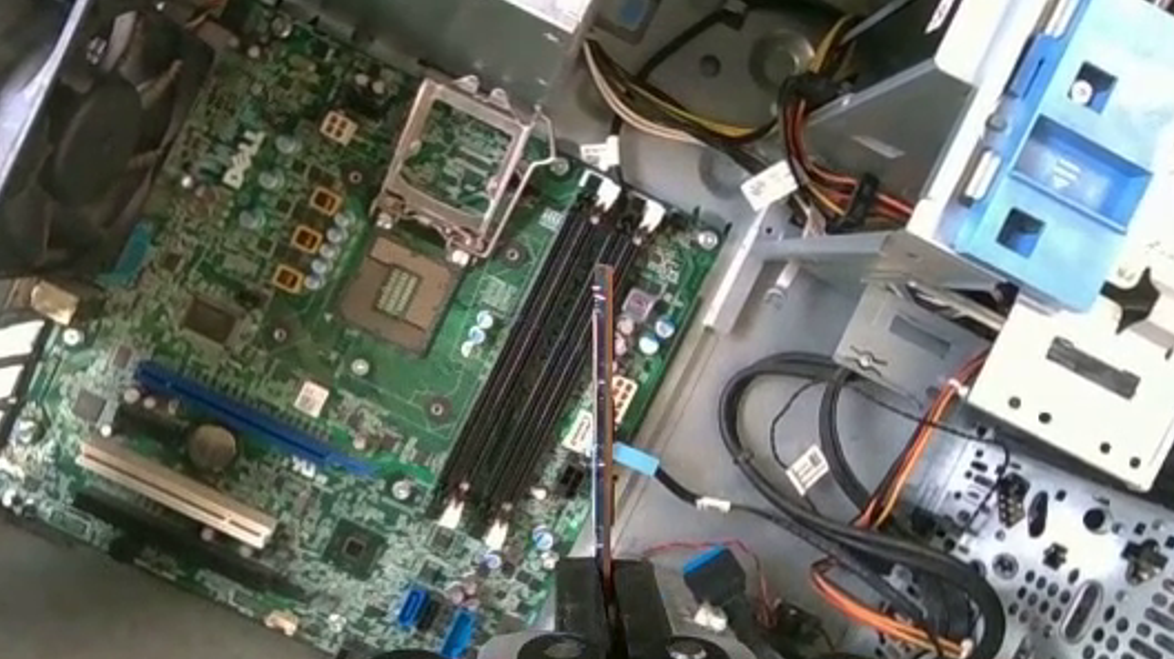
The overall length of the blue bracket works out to 8.1 centimetres.
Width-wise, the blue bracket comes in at 4.2 centimetres.
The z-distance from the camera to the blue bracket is 23.8 centimetres.
